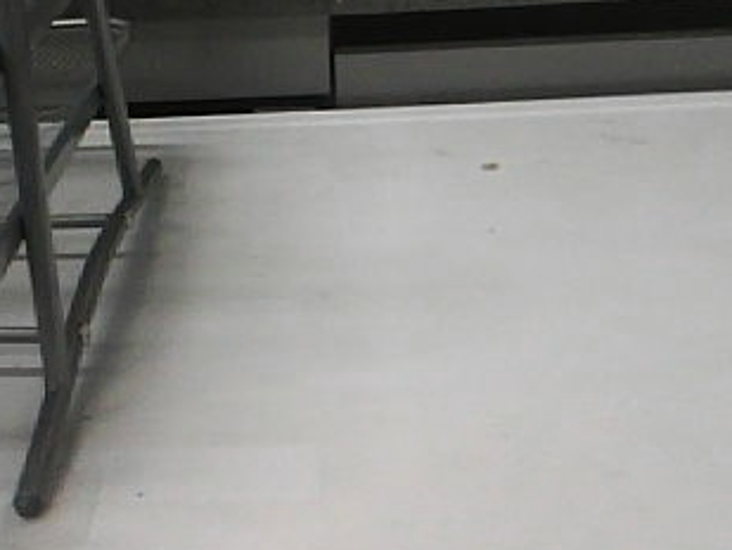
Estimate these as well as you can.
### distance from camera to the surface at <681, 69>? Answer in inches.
It's about 27.0 in away.

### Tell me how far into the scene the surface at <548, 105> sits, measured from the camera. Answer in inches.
Estimated at 26.8 in.

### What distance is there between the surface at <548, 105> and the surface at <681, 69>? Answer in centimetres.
7.5 cm or so.

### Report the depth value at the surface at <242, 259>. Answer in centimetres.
Close to 53.5 cm.

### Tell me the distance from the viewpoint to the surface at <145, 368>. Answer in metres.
The depth is 0.457 m.

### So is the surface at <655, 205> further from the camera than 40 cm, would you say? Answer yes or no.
Yes

